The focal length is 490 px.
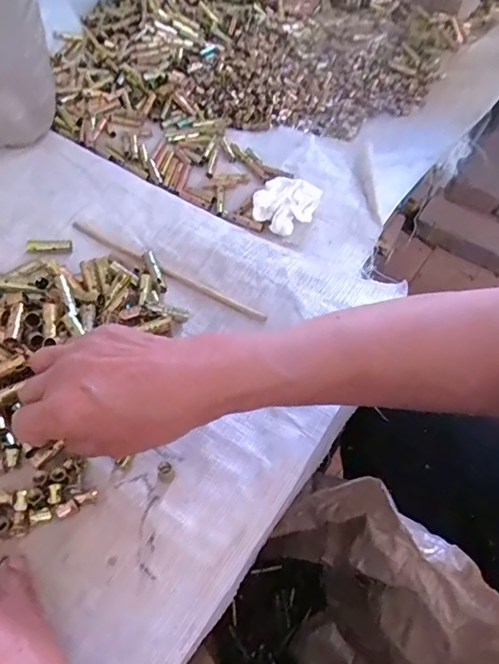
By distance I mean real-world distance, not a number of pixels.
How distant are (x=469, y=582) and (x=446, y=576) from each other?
16mm

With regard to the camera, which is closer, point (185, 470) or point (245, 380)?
point (245, 380)

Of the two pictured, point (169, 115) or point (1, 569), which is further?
point (169, 115)

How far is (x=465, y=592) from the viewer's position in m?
0.347

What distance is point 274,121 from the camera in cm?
60.1

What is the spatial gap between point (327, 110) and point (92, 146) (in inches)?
11.95

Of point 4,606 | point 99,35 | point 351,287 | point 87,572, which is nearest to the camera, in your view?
point 4,606

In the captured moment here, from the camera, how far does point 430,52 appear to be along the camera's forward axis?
2.526 ft

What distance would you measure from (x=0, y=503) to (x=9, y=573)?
5.0 centimetres

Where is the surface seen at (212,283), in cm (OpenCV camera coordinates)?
(-3.3, -4.4, 44.2)

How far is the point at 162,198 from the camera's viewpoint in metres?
0.505

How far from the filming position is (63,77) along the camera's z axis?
0.643m

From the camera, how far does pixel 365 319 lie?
0.930 ft

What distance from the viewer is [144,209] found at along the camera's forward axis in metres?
0.491

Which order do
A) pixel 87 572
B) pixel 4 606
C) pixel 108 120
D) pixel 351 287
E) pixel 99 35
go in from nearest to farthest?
pixel 4 606 < pixel 87 572 < pixel 351 287 < pixel 108 120 < pixel 99 35

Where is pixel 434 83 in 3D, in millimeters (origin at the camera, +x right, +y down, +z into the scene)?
(292, -392, 775)

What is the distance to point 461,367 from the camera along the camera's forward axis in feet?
0.891

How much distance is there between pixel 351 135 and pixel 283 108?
0.297ft

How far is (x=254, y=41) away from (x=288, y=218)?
36.4 centimetres

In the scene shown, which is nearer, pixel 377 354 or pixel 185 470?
pixel 377 354

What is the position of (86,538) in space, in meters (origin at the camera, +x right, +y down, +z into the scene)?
(-0.103, 0.130, 0.311)

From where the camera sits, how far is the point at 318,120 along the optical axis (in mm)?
629

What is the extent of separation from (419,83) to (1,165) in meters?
0.561
